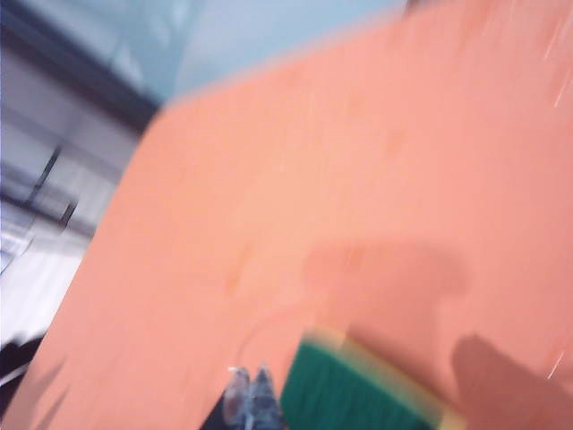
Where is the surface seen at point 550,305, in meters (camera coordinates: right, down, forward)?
(0.101, 0.036, 0.160)

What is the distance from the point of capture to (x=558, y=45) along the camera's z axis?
0.675ft

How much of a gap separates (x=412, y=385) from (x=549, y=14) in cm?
20.4

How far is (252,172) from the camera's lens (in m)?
0.334

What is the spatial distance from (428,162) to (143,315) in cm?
25.7

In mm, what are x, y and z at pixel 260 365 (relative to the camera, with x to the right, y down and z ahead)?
(-18, 88, 238)

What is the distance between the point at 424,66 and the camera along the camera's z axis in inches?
10.29

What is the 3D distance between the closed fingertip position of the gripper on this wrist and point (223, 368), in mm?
173

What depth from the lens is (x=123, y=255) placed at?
41.8cm

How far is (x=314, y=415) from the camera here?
0.171 m

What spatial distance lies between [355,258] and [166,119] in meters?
0.375

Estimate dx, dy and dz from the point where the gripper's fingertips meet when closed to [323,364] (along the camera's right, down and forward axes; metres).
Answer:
(0.023, 0.029, 0.083)

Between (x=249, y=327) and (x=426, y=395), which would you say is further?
(x=249, y=327)

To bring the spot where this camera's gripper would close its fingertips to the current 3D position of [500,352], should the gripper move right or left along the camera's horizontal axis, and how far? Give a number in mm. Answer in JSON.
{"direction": "right", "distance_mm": 92}

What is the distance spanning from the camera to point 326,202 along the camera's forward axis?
0.264m

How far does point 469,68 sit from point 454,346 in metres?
0.157

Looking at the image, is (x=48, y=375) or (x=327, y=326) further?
(x=48, y=375)

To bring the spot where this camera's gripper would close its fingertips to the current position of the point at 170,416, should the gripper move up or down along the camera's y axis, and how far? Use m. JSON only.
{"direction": "down", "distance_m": 0.094}

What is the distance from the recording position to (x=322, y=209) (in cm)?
26.3

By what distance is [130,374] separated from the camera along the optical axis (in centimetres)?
31.4

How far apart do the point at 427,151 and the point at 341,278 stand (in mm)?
86

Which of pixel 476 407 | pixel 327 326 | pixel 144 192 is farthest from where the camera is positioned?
pixel 144 192

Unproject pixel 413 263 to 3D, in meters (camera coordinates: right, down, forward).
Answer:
(0.061, 0.025, 0.205)

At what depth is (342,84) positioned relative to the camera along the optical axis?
0.309 metres

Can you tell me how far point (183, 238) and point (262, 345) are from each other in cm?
14.8

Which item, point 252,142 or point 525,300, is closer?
point 525,300

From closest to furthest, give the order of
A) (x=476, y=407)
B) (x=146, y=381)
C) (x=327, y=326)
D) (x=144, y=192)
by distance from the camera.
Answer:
1. (x=476, y=407)
2. (x=327, y=326)
3. (x=146, y=381)
4. (x=144, y=192)
